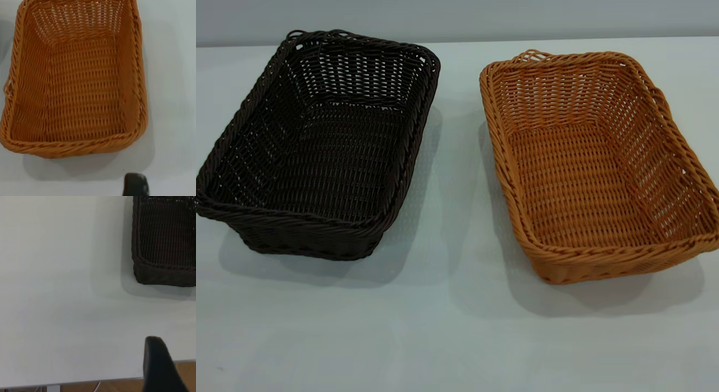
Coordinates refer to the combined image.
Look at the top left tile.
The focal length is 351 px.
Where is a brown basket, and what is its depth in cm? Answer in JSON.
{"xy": [74, 76], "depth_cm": 56.9}
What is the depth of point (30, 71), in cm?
53.7
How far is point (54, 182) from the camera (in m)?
0.494
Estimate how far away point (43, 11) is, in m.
0.569
